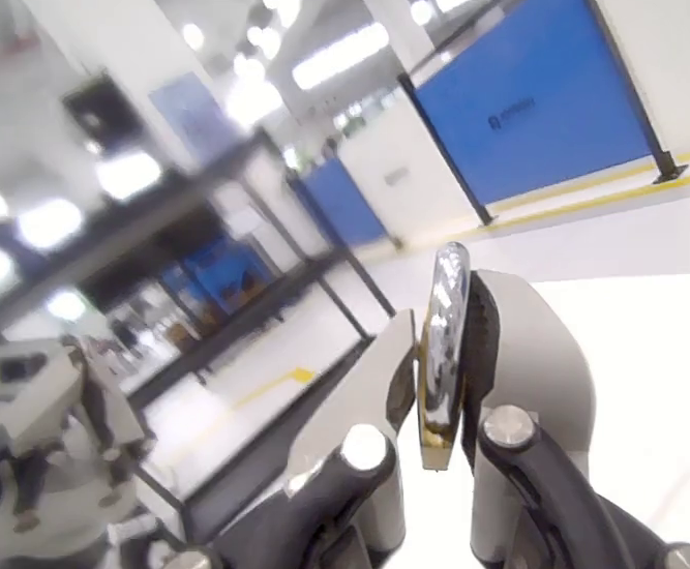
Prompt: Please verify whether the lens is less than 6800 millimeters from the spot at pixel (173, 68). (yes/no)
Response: yes

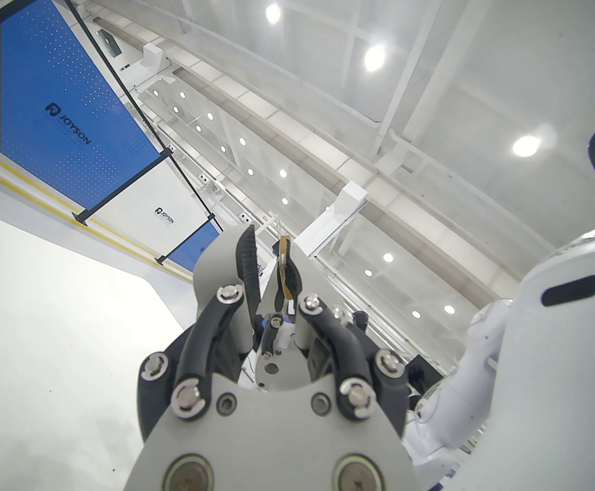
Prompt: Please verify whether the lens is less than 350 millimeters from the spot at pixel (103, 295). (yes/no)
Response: no

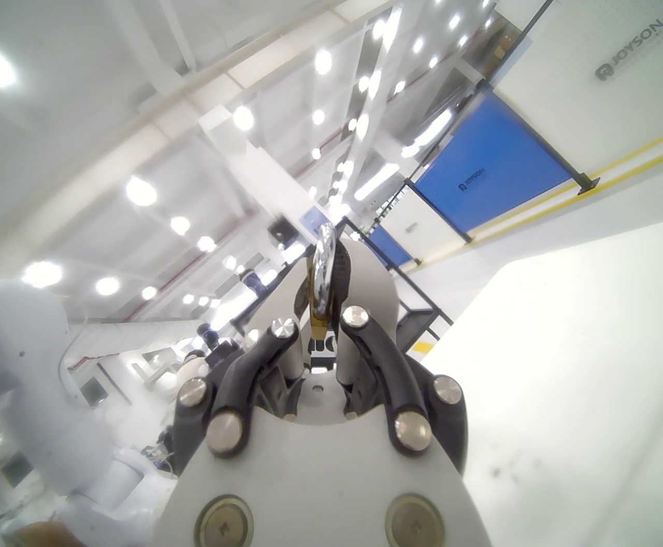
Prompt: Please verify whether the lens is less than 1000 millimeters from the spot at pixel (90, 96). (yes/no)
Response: no

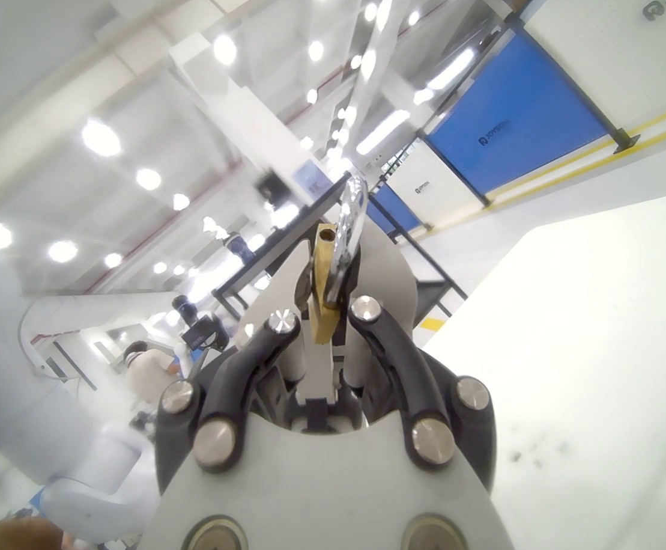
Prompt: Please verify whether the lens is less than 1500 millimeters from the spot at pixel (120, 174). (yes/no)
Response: no

